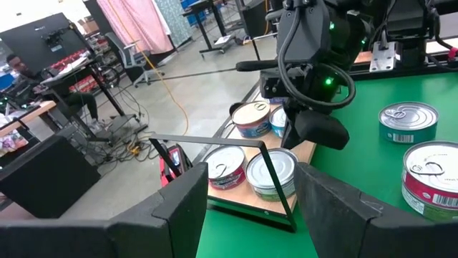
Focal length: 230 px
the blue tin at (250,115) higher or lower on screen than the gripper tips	higher
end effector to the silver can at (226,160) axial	0.279m
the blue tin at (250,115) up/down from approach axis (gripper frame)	0.082m down
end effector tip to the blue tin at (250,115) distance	0.388m
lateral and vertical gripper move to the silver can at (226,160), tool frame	0.020m to the left / 0.138m down
